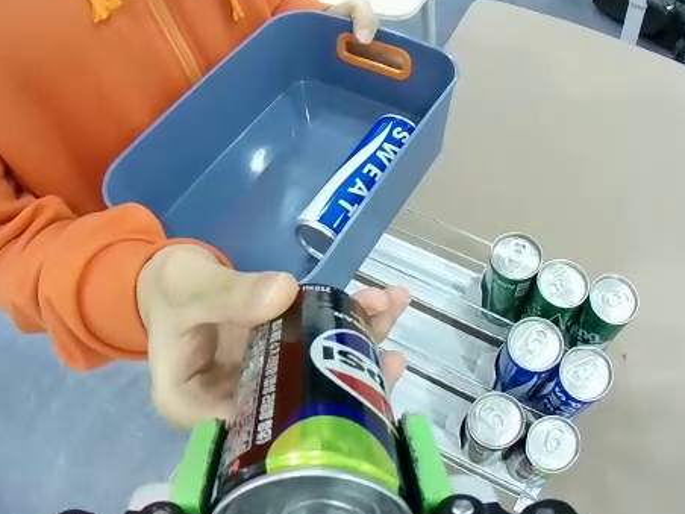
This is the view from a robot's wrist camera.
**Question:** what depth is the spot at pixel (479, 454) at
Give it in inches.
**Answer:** 19.1 inches

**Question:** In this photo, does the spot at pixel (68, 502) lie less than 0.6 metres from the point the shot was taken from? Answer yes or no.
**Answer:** no

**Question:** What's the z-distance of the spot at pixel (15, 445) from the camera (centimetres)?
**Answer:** 152.7 centimetres

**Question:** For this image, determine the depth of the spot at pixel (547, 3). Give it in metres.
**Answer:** 2.247 metres

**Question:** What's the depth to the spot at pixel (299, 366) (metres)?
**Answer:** 0.142 metres

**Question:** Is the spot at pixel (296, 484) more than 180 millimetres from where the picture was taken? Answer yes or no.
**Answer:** no

